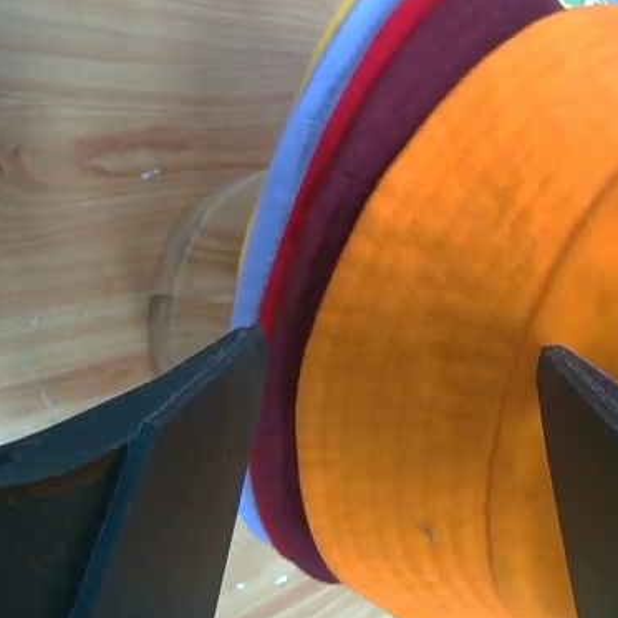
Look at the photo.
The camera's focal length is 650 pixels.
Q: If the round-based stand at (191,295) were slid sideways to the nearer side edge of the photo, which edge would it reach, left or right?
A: Left
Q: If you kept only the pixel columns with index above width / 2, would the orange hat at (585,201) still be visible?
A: Yes
